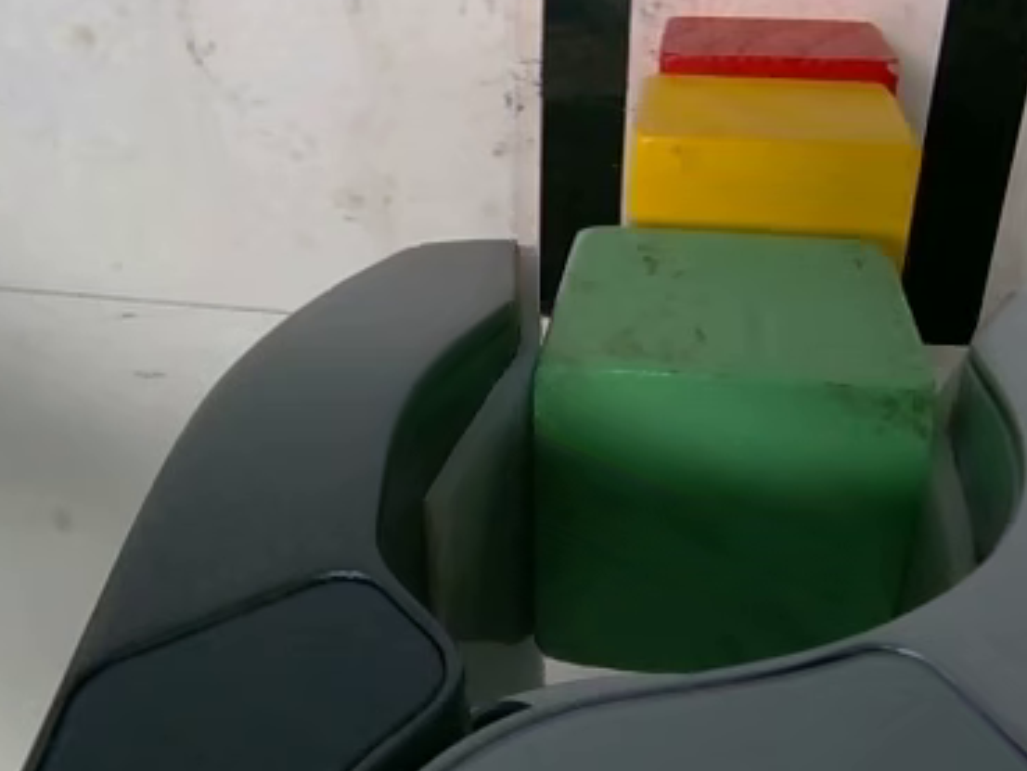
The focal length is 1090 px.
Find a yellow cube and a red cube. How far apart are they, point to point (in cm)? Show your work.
Yellow cube: pixel (772, 160), depth ~ 15.0 cm
Red cube: pixel (777, 48), depth ~ 18.7 cm
Difference across the image ~ 2.9 cm
Depth difference = 18.7 - 15.0 = 3.7 cm
Straight-line distance = sqrt(difference across the image**2 + depth difference**2) = sqrt(2.9**2 + 3.7**2) = 4.7 cm
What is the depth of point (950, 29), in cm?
21.1
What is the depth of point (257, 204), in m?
0.252
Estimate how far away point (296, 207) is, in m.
0.251
